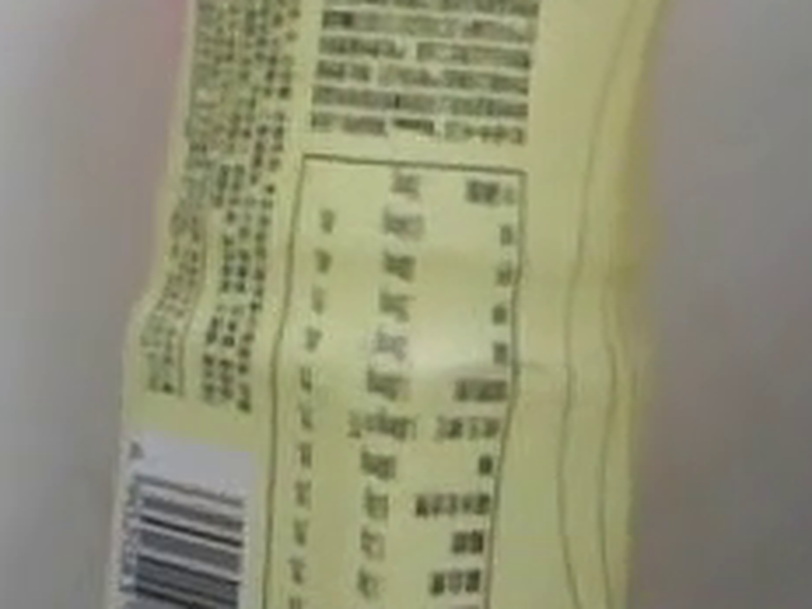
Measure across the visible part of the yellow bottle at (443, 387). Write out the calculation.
True size ≈ 5.7 cm
Edges: (126, 362), (639, 403)
Size in pixels = √((639 − 126)² + (403 − 362)²) = 515 px
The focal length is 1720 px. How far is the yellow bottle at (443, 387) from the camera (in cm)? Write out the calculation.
Depth = focal length × true size ÷ size in pixels = 1720 × 5.7 ÷ 515 = 19.0 cm
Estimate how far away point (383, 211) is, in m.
0.176
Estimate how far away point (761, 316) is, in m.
0.229
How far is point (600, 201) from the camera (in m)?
0.180
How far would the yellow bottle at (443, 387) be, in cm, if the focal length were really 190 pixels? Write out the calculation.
Depth = focal length × true size ÷ size in pixels = 190 × 5.7 ÷ 515 = 2.1 cm
